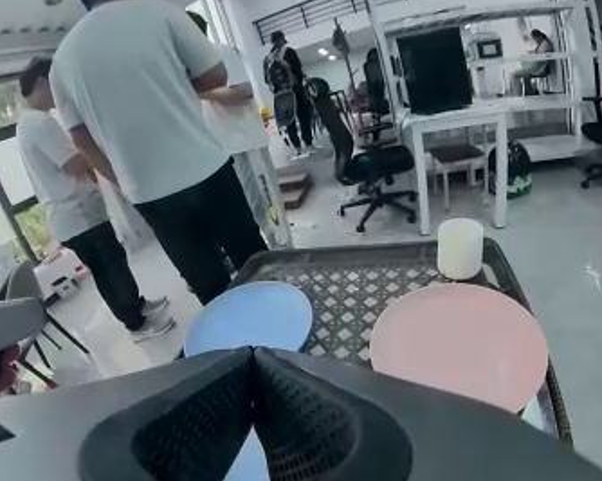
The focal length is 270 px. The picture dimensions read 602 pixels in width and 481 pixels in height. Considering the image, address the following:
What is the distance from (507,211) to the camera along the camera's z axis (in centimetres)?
176.7

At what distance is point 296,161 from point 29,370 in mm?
3281

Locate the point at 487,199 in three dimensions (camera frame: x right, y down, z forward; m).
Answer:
(1.457, -0.298, 1.953)

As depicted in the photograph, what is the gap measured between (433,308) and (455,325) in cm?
4.5

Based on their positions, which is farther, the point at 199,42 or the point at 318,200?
the point at 318,200

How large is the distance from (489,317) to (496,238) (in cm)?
149.5

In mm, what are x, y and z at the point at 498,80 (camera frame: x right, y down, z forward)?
(3343, -2531, 3673)

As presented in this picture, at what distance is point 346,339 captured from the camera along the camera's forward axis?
47.8 centimetres

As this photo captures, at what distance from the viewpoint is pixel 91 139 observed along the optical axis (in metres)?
0.740

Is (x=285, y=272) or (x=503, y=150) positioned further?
(x=503, y=150)

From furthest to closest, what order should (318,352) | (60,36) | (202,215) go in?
(60,36), (202,215), (318,352)

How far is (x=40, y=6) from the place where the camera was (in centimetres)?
137.2

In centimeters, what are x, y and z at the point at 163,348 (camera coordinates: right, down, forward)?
(-79.3, 65.5, 143.4)

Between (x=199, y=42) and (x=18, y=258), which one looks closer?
(x=199, y=42)

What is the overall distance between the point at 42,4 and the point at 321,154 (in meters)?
3.627

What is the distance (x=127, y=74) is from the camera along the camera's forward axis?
0.621m

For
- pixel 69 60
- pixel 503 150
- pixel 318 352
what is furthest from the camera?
pixel 503 150

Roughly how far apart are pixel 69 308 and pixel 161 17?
8.774 feet

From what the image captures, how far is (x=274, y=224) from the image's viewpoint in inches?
61.47

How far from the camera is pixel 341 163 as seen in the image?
1988 mm

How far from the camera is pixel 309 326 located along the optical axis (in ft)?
1.528

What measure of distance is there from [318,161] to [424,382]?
3.109 metres

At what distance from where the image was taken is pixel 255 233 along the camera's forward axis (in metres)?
1.155
